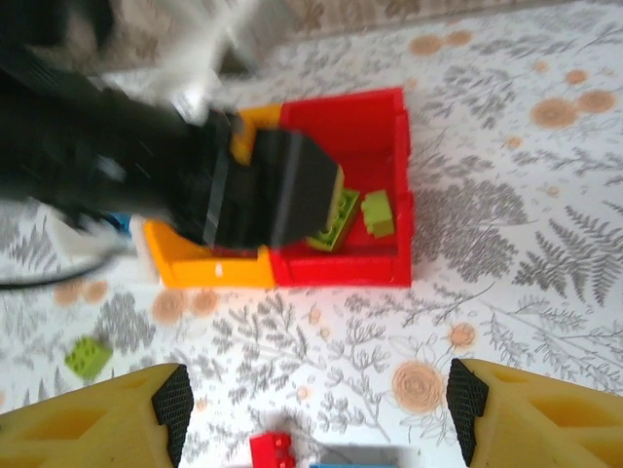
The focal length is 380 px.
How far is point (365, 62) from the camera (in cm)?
49.2
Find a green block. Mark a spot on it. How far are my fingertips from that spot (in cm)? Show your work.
Where the fingertips would meet: at (319, 378), depth ≈ 9.3 cm
Green block: at (90, 356), depth ≈ 37.6 cm
Ahead = object depth − fingertip depth = 37.6 − 9.3 = 28.3 cm
Right of the fingertips ≈ -22.5 cm
Down from the fingertips ≈ 8.7 cm
Distance = √(ahead² + right² + down²) = √(28.3² + (-22.5)² + 8.7²) = 37.2 cm
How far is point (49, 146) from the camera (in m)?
0.134
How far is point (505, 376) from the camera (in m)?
0.079
